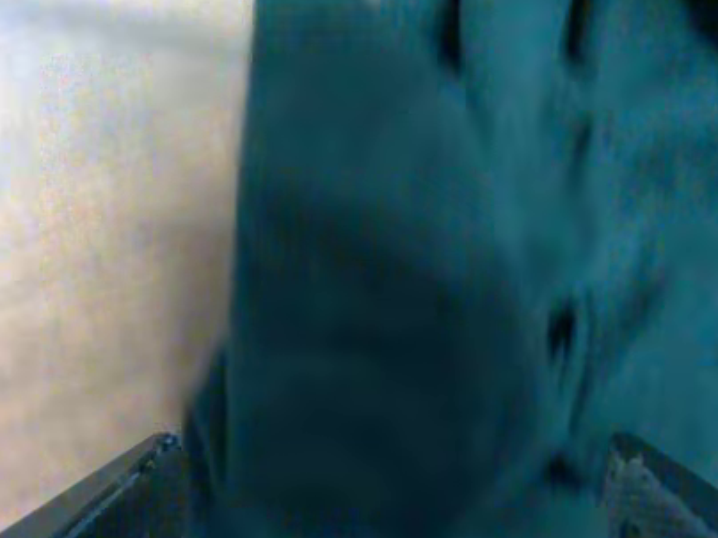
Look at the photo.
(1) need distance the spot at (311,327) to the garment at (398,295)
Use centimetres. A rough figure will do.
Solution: Approximately 3cm.
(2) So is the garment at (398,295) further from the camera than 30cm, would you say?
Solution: no
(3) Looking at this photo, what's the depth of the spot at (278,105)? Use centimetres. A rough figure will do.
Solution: Roughly 20cm.
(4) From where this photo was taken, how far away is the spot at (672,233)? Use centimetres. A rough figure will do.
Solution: 19cm from the camera.
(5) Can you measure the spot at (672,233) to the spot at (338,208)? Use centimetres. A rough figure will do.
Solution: 11cm
